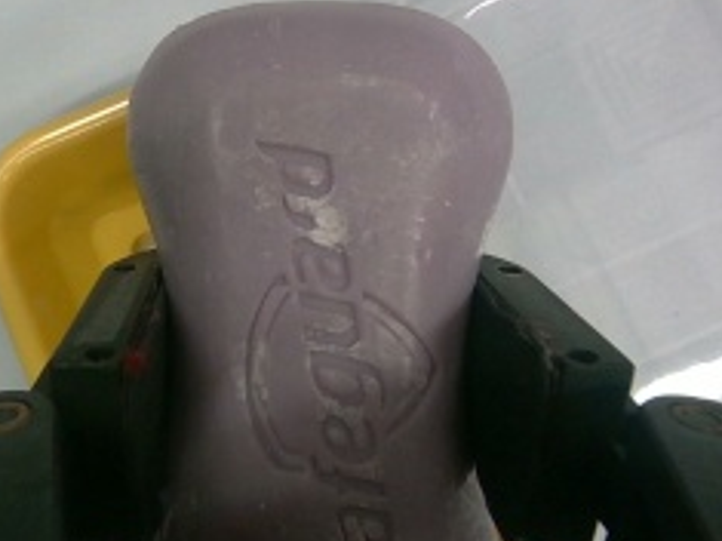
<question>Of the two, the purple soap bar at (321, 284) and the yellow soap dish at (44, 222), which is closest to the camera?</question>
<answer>the purple soap bar</answer>
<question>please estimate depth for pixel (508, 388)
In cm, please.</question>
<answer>about 7.7 centimeters</answer>
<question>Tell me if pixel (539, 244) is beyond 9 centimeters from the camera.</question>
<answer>yes</answer>
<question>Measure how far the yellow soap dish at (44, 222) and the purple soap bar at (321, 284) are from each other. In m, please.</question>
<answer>about 0.094 meters</answer>
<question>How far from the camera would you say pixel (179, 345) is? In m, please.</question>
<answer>about 0.078 meters</answer>
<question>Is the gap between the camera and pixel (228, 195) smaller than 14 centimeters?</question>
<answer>yes</answer>
